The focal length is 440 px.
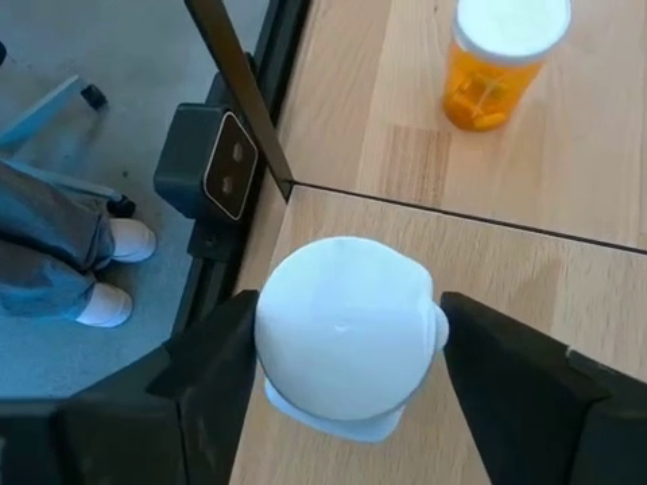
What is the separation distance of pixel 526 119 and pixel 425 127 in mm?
54

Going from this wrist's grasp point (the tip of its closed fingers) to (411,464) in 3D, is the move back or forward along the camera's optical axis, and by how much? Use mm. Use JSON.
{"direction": "forward", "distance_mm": 46}

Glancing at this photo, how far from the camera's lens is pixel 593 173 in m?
0.22

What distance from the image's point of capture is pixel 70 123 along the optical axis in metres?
1.24

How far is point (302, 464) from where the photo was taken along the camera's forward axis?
0.16 metres

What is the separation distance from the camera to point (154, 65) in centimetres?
126.0

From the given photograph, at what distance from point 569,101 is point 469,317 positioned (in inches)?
7.90

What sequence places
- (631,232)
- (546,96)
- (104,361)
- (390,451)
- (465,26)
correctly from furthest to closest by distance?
(104,361) → (546,96) → (631,232) → (465,26) → (390,451)

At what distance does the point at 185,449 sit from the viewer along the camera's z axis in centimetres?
6.0

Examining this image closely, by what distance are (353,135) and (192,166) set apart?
9.8 centimetres

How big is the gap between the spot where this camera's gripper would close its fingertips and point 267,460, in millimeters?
85

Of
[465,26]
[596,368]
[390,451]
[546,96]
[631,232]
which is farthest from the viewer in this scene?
[546,96]

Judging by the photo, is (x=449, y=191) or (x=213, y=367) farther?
(x=449, y=191)

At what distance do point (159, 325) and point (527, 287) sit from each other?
1.03 m

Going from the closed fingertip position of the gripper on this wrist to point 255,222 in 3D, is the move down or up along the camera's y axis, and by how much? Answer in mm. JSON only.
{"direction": "up", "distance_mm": 29}

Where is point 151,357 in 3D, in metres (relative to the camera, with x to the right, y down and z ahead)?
(-0.028, 0.019, 0.071)

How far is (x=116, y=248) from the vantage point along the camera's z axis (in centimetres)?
101.4

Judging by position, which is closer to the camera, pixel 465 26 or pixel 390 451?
pixel 390 451

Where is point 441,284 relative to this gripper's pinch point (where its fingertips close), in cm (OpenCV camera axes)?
(3.8, -0.2, 6.2)

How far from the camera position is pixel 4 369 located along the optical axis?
3.528 feet

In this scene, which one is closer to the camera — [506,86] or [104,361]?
[506,86]

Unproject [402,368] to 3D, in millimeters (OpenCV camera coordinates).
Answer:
(15, 25, 86)

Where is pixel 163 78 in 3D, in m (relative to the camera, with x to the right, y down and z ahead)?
(-0.462, -0.473, 1.241)

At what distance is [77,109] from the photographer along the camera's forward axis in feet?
4.11

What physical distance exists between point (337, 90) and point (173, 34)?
124.4 cm

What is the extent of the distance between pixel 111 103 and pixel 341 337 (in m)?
1.38

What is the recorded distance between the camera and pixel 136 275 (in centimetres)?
110.1
